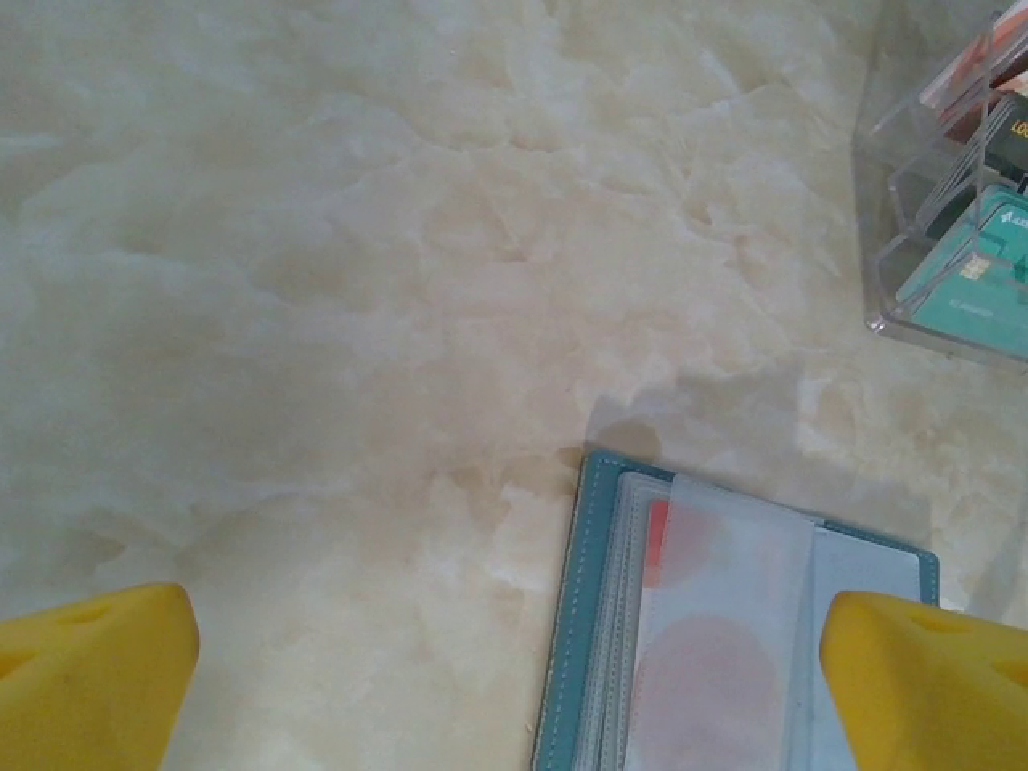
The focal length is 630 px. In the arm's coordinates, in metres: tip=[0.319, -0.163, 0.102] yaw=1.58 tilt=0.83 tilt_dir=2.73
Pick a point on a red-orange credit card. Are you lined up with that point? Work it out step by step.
Red-orange credit card: at (656, 540)
Spot straight below the gripper: (374, 599)
Error right in the picture ≈ 0.083 m
Error up in the picture ≈ 0.016 m
Picture right, in the arm's axes = (cos(yaw), sin(yaw)) = (cos(1.58), sin(1.58)) = (-0.009, 1.000)
Picture up, in the arm's axes = (-sin(yaw), cos(yaw)) = (-1.000, -0.009)
Move = error right × picture right + error up × picture up = 0.083 × (-0.009, 1.000) + 0.016 × (-1.000, -0.009) = (-0.017, 0.083) m
Goal = tip + move = (0.319, -0.163) + (-0.017, 0.083) = (0.302, -0.080) m
Length of the move = √((-0.017)² + 0.083²) = 0.085 m
Lined up (within 0.02 m)? 0.085 ≥ 0.02, so no
